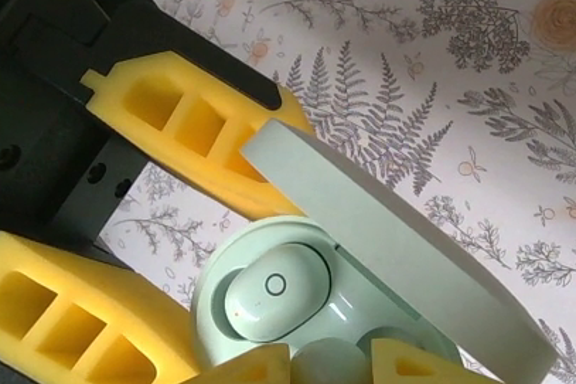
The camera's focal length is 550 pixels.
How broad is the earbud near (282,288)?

15 mm.

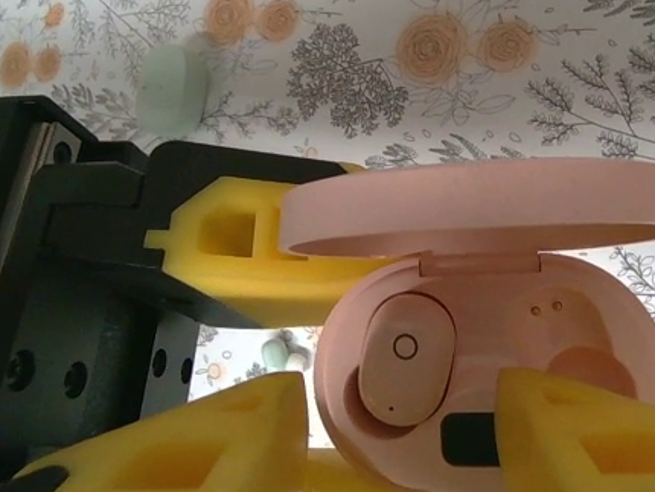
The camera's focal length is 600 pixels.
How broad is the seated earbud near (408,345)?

15 mm.

